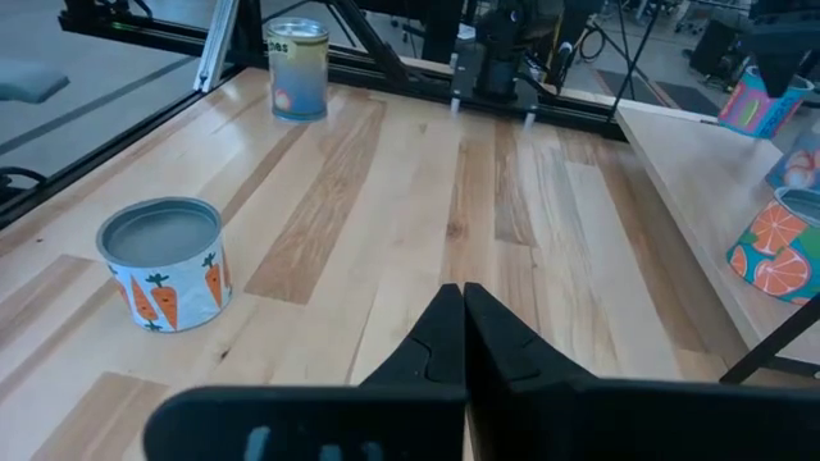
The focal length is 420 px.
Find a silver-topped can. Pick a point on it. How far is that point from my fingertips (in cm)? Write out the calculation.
Where the fingertips would meet: pixel (454, 303), depth: about 10.9 cm
Silver-topped can: pixel (297, 36), depth: about 44.4 cm
Forward = object depth - fingertip depth = 44.4 - 10.9 = 33.5 cm
Right of the fingertips: about -13.5 cm
Down from the fingertips: about -22.9 cm
Total distance = sqrt(forward^2 + right^2 + down^2) = sqrt(33.5^2 + (-13.5)^2 + (-22.9)^2) = 42.8 cm
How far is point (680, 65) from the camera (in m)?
3.99
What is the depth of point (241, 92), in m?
0.55
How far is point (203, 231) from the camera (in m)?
0.26
